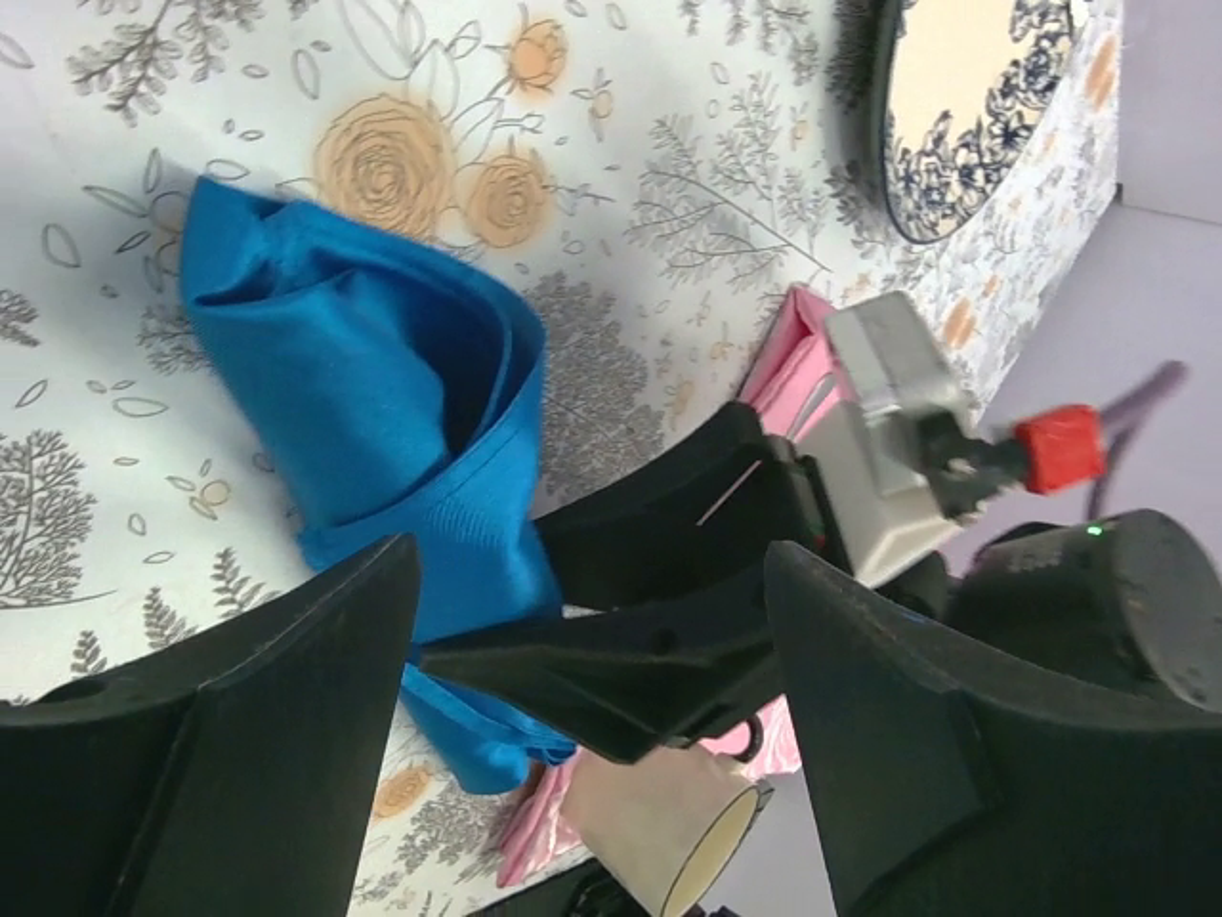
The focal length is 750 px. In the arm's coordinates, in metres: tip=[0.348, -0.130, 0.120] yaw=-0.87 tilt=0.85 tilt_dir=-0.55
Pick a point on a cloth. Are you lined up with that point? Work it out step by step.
Cloth: pixel (379, 363)
Going straight down, the gripper lands at: (413, 441)
Gap right in the picture ≈ -0.003 m
Gap up in the picture ≈ 0.021 m
Picture right, in the arm's axes = (cos(yaw), sin(yaw)) = (cos(-0.87), sin(-0.87)) = (0.645, -0.764)
Picture up, in the arm's axes = (-sin(yaw), cos(yaw)) = (0.764, 0.645)
Move = gap right * picture right + gap up * picture up = -0.003 * (0.645, -0.764) + 0.021 * (0.764, 0.645) = (0.014, 0.016) m
New position = tip + move = (0.348, -0.130) + (0.014, 0.016) = (0.362, -0.114) m
Length of the move = sqrt(0.014^2 + 0.016^2) = 0.021 m
Lined up (within 0.02 m)? 0.021 >= 0.02, so no
